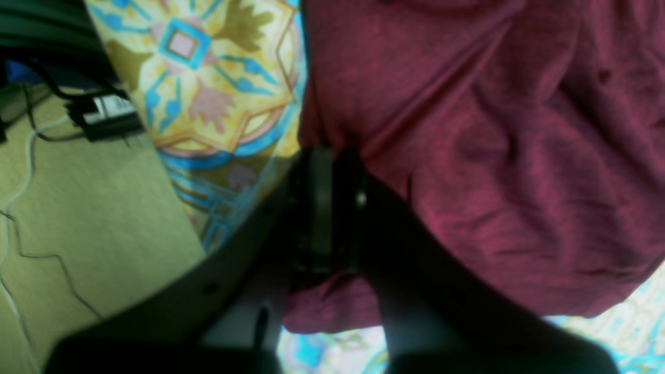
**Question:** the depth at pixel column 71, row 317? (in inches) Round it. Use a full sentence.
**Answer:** The depth of pixel column 71, row 317 is 34 in.

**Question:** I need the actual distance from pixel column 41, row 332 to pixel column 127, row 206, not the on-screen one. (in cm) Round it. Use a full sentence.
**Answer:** The distance of pixel column 41, row 332 from pixel column 127, row 206 is about 52 cm.

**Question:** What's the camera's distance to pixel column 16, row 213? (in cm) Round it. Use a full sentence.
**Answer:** From where the picture was taken, pixel column 16, row 213 is about 76 cm away.

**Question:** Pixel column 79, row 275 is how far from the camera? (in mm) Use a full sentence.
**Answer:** In this image, the depth of pixel column 79, row 275 is roughly 834 mm.

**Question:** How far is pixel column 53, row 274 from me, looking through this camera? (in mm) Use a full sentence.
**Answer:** The camera is separated from pixel column 53, row 274 by 822 mm.

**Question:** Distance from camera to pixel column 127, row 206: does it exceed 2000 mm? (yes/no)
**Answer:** No.

